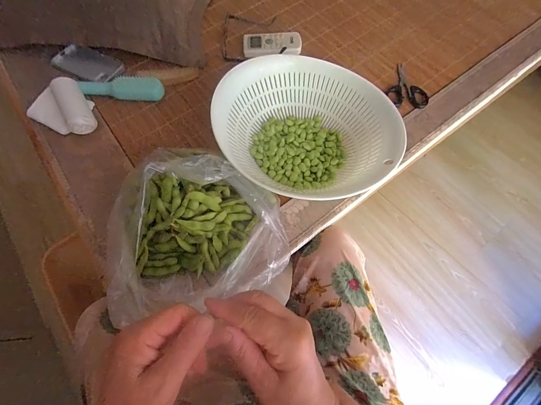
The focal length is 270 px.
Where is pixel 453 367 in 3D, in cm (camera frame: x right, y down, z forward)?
(52.2, 47.1, 77.9)

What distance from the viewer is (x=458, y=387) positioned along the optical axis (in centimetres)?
75.4

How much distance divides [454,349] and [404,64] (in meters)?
0.80

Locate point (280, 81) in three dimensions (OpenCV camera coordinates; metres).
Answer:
(0.017, -0.213, 0.478)

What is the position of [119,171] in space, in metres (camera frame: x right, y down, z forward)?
(-0.269, -0.055, 0.486)

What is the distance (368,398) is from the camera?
35.4 centimetres

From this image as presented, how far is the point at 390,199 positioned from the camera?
964 mm

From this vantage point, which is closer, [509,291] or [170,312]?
[170,312]

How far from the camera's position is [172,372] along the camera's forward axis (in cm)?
20.9

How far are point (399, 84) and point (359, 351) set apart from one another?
19.44 inches

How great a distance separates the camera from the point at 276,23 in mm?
621

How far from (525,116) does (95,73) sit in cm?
156.0

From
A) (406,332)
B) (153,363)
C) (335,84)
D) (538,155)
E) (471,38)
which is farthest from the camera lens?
(538,155)

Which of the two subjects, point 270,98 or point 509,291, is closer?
point 270,98

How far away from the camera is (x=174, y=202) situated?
1.266ft

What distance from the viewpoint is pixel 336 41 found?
611 mm

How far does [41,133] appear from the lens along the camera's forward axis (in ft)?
1.72

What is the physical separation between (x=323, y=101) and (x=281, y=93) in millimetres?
75

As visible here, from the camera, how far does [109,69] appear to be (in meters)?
0.59

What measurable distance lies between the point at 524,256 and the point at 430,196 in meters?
0.35

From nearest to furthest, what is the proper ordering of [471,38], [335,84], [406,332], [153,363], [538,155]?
[153,363], [335,84], [471,38], [406,332], [538,155]

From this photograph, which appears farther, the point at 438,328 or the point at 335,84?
the point at 438,328

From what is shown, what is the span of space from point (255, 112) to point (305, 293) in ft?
1.06
